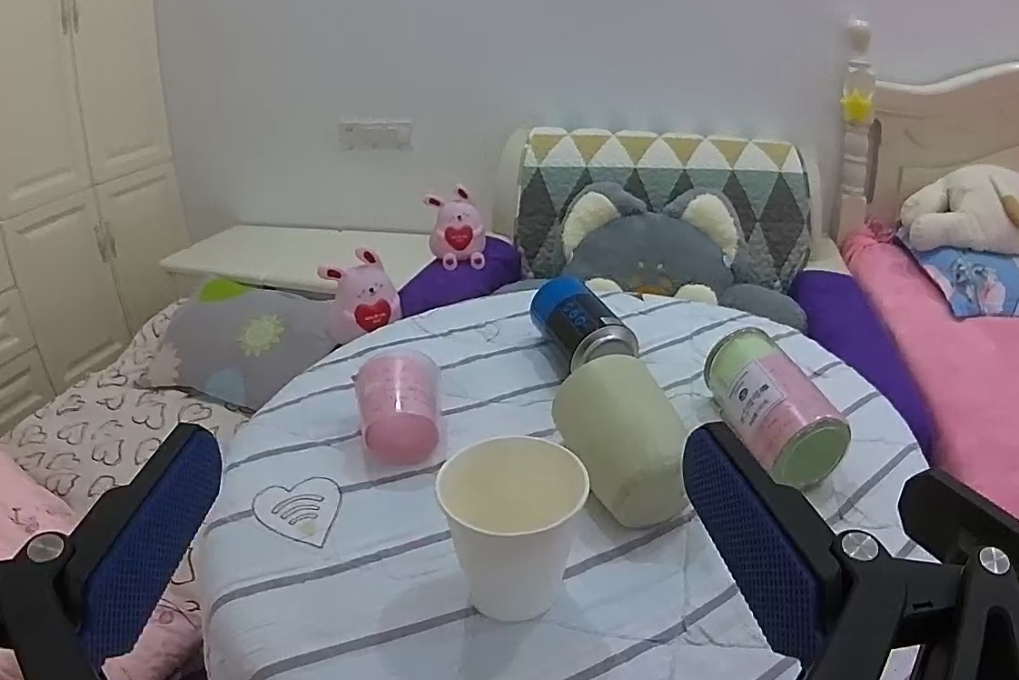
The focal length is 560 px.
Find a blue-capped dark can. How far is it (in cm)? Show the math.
Position in the image: (568, 313)
Edges: (558, 344), (606, 307)
Span in pixels = √((606 - 558)² + (344 - 307)²) = 61 px
Actual span ≈ 5.3 cm
Depth = focal length · actual span / span in pixels = 560 · 5.3 / 61 = 48.7 cm
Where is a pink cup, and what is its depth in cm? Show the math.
Position in the image: (397, 387)
Edges: (358, 407), (437, 406)
Span in pixels = √((437 - 358)² + (407 - 406)²) = 79 px
Actual span ≈ 5.6 cm
Depth = focal length · actual span / span in pixels = 560 · 5.6 / 79 = 39.7 cm
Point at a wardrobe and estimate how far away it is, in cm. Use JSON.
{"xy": [44, 195], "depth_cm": 148.3}
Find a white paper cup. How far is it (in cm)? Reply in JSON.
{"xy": [513, 498], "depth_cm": 28.6}
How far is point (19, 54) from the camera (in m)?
1.303
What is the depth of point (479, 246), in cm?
113.8
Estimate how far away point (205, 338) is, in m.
1.250
